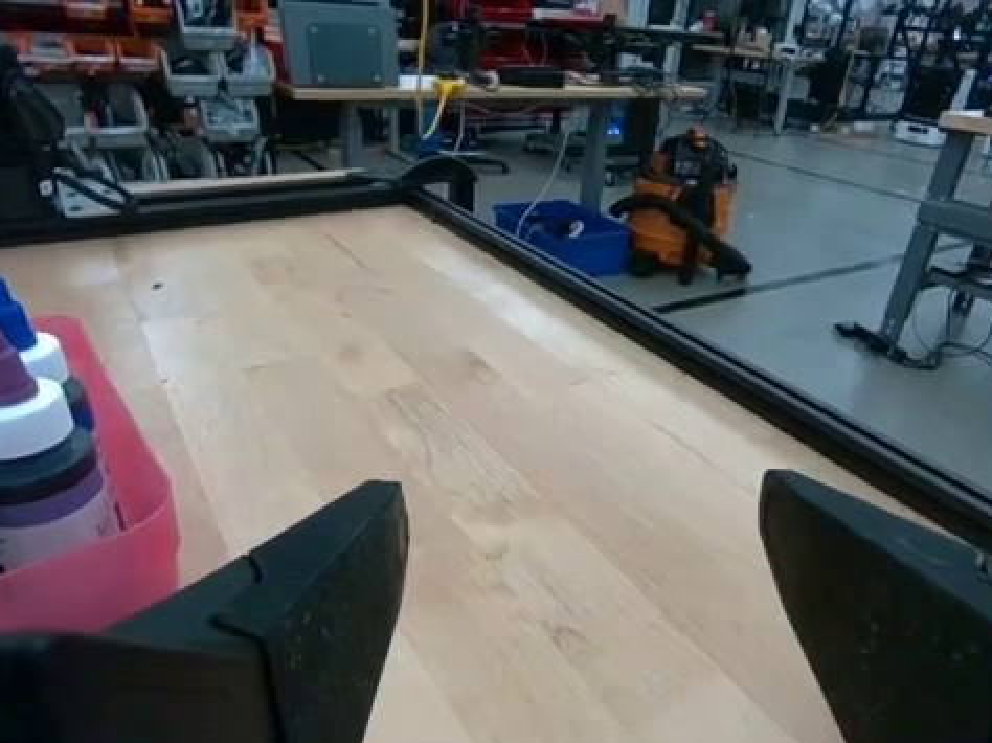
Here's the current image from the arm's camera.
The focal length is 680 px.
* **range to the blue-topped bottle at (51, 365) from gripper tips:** 7.8 inches
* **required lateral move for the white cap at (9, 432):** left
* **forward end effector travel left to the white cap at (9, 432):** 3.1 inches
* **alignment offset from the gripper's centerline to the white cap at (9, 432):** 6.3 inches left, 1.1 inches down
